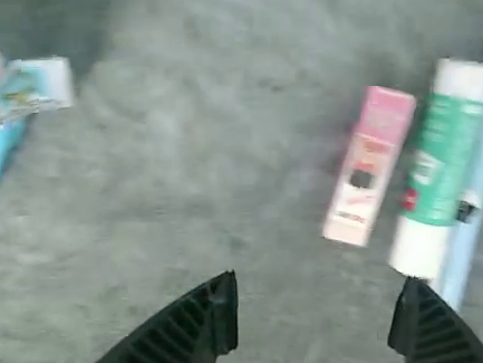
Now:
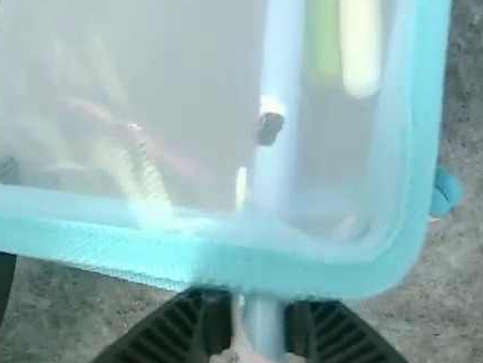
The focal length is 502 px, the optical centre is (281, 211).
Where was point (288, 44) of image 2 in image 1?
out of view
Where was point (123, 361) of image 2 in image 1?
on the gripper
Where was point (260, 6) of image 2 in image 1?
out of view
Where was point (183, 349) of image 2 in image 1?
on the gripper
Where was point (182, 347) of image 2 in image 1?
on the gripper
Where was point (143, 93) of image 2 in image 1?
out of view
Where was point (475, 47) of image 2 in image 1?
out of view
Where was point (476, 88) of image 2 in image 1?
out of view
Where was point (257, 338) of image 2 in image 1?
out of view
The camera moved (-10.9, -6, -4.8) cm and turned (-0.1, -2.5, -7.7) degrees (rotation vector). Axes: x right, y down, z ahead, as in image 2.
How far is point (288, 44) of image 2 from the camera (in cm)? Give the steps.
Match in image 1: out of view, so can't triangulate
Depth by eye ≈ 18.8 cm
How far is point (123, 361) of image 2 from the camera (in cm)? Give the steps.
Match in image 1: it moves with the camera, so can't triangulate
Depth by eye ≈ 9.6 cm
